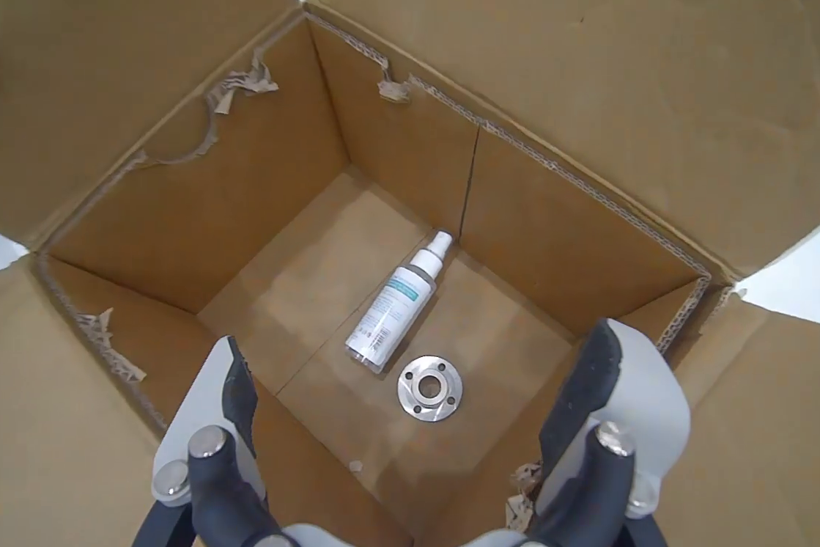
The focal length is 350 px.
> How wide does the hand have to open to take the spray bottle at (396, 306)? Measure in centimeters. Roughly is fine.
4 cm
> What's the round metal flange at (430, 387)'s width? Measure in centimeters. Roughly is fine.
6 cm
> Depth comparison between the box at (174, 170) and the round metal flange at (430, 387): which is farther?
the round metal flange
> Actual length of the spray bottle at (396, 306), please. Measure in centimeters. Roughly is fine.
14 cm
> Measure how far the round metal flange at (430, 387) and the box at (174, 170) are from each other. Measure in centimeters. Roughly is fine.
25 cm
